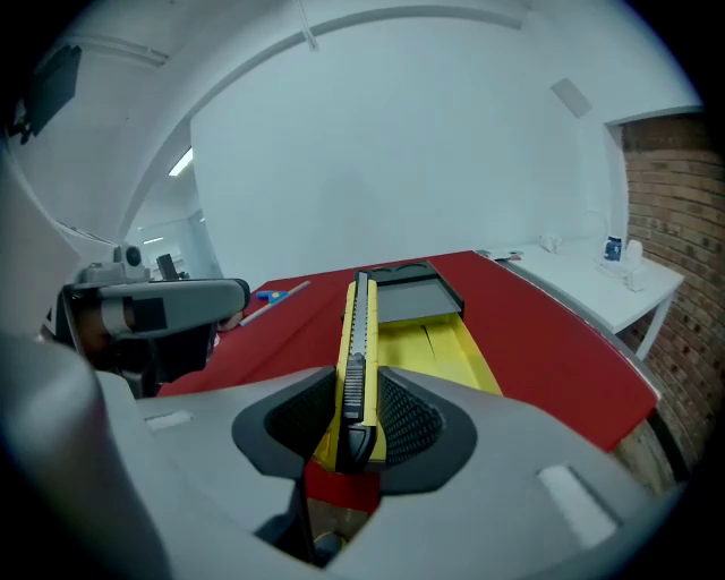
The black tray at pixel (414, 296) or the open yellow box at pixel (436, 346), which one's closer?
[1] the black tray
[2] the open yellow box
2
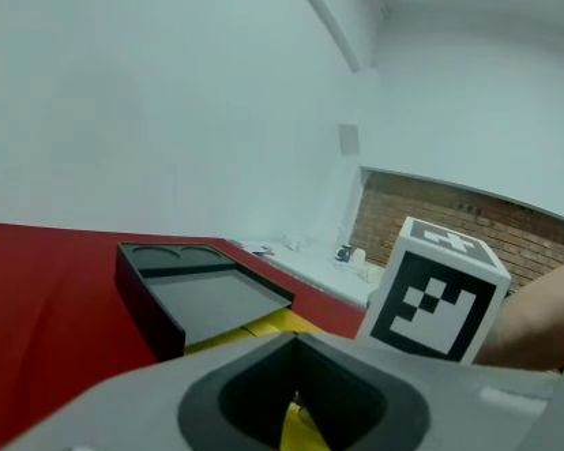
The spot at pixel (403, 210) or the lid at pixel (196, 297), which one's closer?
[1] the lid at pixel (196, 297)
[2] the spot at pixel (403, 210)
1
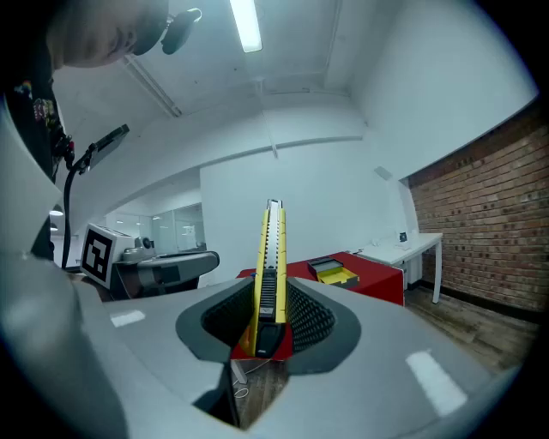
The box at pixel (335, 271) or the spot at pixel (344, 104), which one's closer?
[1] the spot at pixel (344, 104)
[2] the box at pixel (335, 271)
2
